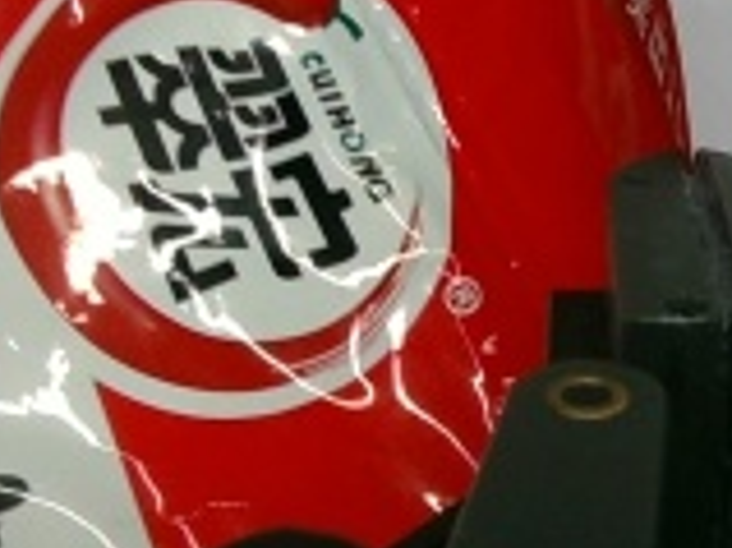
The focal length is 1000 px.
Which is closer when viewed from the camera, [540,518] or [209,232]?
[540,518]

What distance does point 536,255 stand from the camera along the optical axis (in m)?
0.125

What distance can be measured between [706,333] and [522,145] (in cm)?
6.2

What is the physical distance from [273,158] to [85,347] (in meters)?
0.034

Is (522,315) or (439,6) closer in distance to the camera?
(522,315)

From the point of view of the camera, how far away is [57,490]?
131 mm

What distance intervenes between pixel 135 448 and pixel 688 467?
0.246ft

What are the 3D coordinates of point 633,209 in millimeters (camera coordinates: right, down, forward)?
(26, -6, 97)

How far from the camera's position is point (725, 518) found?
7.9 centimetres

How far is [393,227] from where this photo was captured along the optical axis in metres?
0.140

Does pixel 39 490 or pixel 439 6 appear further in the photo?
pixel 439 6

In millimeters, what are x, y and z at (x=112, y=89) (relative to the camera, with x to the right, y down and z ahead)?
(-35, -27, 154)

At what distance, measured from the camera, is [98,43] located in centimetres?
15.7

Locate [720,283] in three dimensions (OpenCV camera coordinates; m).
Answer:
(0.030, 0.001, 0.082)

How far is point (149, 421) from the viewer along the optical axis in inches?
5.26

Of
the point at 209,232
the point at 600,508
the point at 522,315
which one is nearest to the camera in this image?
the point at 600,508

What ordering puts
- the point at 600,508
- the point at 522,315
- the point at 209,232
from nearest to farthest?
1. the point at 600,508
2. the point at 522,315
3. the point at 209,232

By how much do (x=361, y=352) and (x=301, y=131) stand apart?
0.034 metres

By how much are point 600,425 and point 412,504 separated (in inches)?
2.29

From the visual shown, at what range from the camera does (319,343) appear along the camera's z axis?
0.135 meters

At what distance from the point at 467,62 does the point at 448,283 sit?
1.37 inches

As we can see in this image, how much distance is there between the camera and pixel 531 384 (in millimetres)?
75

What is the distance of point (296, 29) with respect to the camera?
154 millimetres
